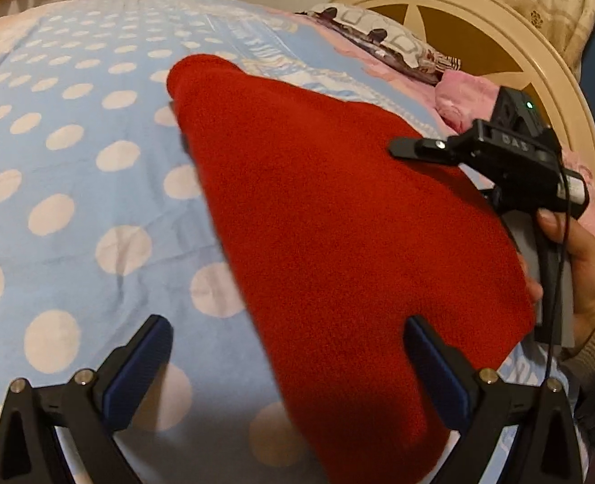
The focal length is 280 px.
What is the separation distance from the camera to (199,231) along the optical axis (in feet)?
0.470

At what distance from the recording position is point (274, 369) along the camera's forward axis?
0.373 ft

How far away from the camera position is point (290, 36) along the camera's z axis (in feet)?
1.587

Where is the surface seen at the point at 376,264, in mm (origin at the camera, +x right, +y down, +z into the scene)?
(37, 10, 125)

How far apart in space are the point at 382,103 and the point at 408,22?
0.987m

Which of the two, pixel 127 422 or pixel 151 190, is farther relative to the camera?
pixel 151 190

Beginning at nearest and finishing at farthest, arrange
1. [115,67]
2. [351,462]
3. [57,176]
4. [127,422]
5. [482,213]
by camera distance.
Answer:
[127,422] < [351,462] < [57,176] < [482,213] < [115,67]

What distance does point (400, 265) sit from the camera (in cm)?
12.9

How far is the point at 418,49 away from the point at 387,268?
0.931 metres

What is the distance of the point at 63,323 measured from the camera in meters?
0.085

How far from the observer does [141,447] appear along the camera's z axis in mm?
73

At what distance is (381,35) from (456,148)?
2.896 ft

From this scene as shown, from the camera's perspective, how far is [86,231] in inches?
4.49

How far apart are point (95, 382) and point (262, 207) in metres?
0.103

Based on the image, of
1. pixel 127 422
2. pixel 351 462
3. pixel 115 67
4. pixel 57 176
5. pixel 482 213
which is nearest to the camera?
pixel 127 422

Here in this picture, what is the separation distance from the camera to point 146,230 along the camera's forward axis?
0.429 feet

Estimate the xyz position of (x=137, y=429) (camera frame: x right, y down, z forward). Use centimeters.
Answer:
(-6.3, 7.6, 7.7)

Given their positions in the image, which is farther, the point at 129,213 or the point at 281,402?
the point at 129,213

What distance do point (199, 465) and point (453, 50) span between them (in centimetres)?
130.7

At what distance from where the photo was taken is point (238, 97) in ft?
0.483

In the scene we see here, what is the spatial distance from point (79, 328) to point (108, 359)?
0.036m

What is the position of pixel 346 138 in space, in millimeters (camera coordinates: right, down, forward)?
(33, -68, 172)

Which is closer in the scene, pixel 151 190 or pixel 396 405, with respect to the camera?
pixel 396 405
